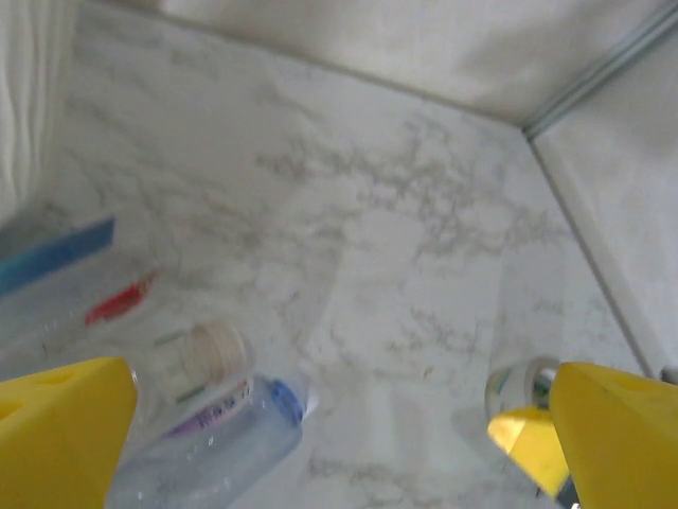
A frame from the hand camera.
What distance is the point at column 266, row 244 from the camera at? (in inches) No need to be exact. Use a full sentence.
From where the picture was taken, the point at column 266, row 244 is about 14 in away.

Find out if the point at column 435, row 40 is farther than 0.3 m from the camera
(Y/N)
Y

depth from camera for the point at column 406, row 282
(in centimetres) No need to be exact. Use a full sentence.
Looking through the camera, the point at column 406, row 282 is about 43 cm away.

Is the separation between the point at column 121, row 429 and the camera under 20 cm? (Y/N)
Y

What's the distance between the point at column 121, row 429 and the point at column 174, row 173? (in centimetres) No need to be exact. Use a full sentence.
In the real scene, the point at column 121, row 429 and the point at column 174, row 173 are separated by 29 cm, point to point.

